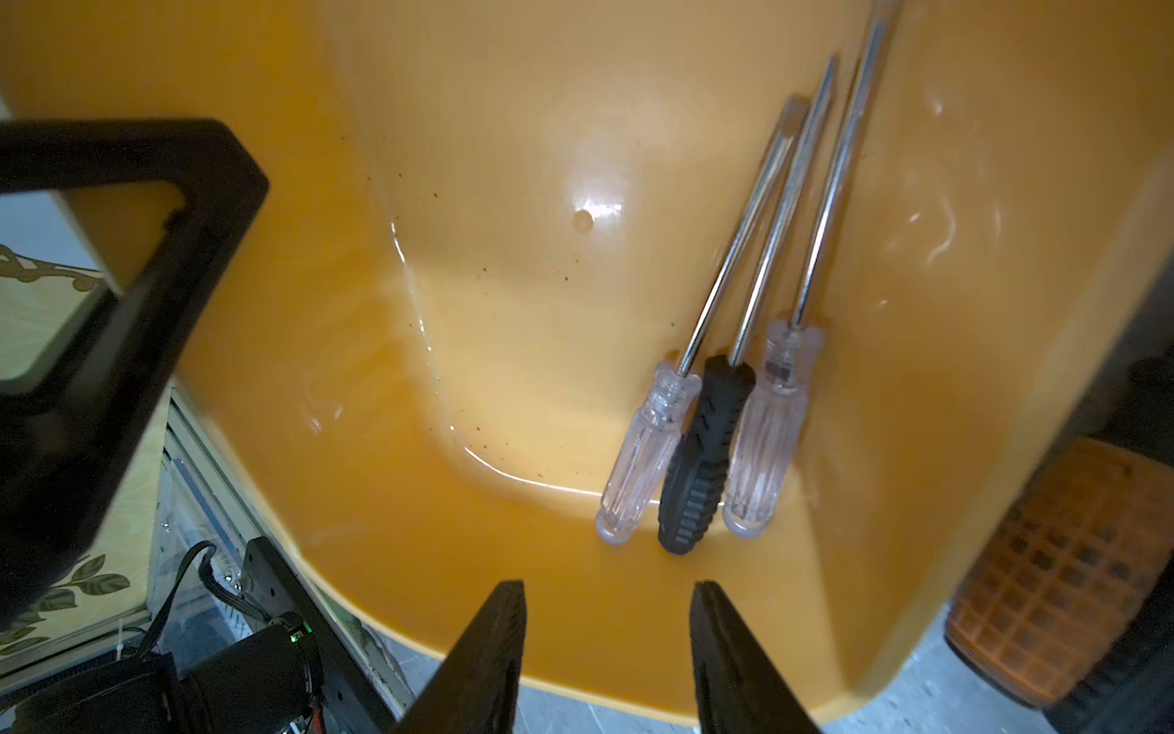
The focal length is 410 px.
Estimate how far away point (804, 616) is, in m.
0.116
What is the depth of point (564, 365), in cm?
14.8
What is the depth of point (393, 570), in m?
0.138
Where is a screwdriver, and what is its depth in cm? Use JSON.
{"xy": [654, 432], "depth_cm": 14.3}
